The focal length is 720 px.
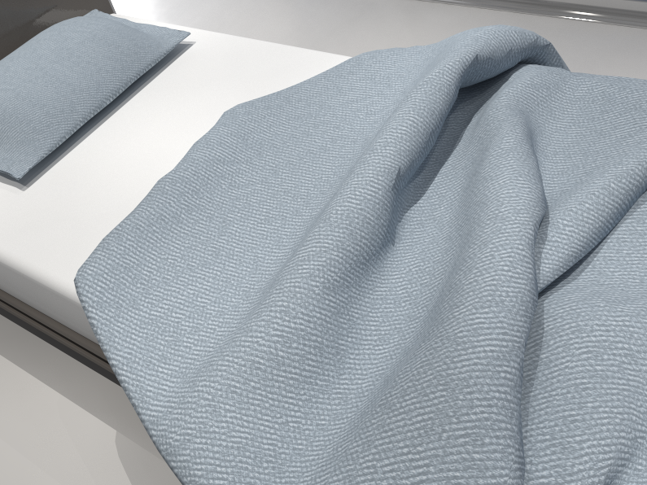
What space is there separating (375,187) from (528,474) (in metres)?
0.58

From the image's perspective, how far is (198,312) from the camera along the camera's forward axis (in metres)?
1.35

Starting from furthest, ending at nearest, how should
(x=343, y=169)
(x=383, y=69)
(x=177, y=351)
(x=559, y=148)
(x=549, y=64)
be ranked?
(x=383, y=69)
(x=549, y=64)
(x=343, y=169)
(x=559, y=148)
(x=177, y=351)

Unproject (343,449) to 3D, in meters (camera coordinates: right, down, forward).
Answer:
(0.03, 0.30, 1.04)

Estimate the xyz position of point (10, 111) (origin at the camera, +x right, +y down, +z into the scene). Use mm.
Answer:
(-813, -341, 1877)

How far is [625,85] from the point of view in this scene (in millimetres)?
1528

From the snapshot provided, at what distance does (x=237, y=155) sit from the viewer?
1653 millimetres

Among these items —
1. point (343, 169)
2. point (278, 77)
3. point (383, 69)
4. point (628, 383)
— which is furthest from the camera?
point (278, 77)

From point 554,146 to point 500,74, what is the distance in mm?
290

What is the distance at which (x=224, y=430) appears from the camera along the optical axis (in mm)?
1122

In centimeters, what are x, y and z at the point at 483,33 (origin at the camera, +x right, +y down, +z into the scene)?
(36, -46, 160)

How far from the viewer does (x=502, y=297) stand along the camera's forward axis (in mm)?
1066

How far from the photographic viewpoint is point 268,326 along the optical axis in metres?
1.19

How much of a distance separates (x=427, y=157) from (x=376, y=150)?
19 centimetres

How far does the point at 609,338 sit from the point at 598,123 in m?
0.59

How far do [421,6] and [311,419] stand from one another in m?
2.29

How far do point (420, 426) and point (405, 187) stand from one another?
0.59 metres

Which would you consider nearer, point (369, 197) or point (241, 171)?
point (369, 197)

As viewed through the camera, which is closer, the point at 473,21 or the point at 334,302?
the point at 334,302

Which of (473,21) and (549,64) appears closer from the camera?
(549,64)

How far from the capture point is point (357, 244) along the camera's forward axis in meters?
1.27

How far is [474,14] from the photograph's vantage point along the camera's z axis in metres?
2.86

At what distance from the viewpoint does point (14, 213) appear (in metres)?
1.76
